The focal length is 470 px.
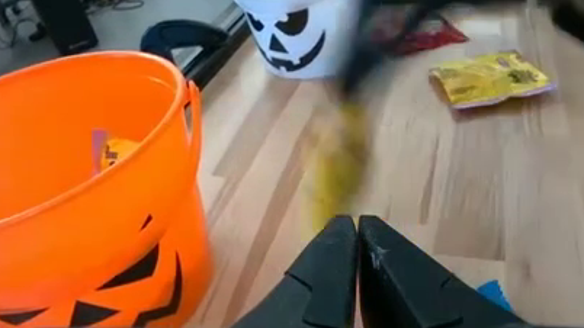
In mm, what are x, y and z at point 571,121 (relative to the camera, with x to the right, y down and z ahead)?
(202, -31, 328)

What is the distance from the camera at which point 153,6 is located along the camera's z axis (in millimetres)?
3442

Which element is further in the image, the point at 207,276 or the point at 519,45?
the point at 519,45

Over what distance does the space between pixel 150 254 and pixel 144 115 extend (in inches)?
3.83

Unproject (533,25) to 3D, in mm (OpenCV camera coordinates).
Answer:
(240, -138, 450)

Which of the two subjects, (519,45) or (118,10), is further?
(118,10)

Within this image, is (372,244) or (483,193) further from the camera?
(483,193)

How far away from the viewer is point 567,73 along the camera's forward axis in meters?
0.377

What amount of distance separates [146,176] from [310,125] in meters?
0.211

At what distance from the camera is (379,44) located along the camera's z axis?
0.535ft

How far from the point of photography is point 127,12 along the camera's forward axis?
3.424 m

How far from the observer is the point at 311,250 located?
84 mm

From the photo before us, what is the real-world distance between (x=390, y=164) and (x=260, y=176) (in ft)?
0.307

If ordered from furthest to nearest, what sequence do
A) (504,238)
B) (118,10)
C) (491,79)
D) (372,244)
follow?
(118,10) → (491,79) → (504,238) → (372,244)

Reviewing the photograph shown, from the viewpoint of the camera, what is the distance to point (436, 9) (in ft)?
0.518

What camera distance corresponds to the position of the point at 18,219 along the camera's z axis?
165mm

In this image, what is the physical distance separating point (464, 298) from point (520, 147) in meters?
0.287

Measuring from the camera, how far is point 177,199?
217 millimetres

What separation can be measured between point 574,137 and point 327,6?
0.709 feet

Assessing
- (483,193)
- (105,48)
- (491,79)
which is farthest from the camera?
(105,48)

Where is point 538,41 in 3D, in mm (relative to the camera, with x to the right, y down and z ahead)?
(231, -115, 426)

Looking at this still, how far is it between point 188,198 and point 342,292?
172mm

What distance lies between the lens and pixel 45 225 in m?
0.171
